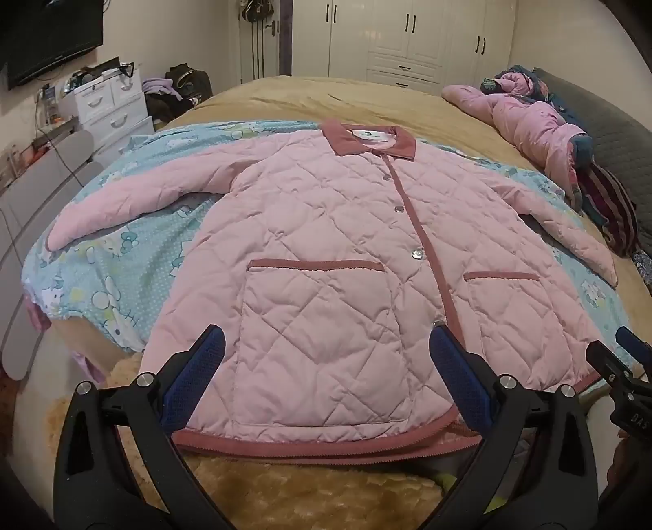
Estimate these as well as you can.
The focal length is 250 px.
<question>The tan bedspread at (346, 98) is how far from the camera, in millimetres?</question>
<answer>About 993 millimetres.</answer>
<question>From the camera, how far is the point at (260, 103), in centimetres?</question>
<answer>About 85.3 centimetres.</answer>
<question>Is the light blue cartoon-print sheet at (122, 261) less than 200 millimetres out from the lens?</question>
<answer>No.</answer>
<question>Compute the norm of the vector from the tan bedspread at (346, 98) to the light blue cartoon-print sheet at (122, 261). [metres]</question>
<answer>About 1.111 metres.</answer>
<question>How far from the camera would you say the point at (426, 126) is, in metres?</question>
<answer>About 0.777 metres.</answer>
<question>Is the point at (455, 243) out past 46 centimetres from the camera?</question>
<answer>No.</answer>
